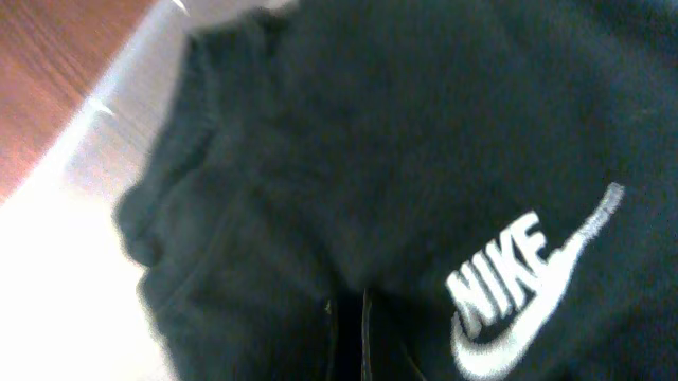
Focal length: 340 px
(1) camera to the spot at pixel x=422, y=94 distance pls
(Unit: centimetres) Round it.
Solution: 17 centimetres
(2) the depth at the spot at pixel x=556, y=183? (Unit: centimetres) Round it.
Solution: 15 centimetres
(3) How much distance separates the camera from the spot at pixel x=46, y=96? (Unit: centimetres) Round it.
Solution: 30 centimetres
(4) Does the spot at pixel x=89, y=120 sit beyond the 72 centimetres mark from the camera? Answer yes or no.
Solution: no
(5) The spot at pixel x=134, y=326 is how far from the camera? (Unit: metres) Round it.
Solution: 0.26 metres
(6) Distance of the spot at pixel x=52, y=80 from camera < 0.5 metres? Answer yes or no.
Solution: yes
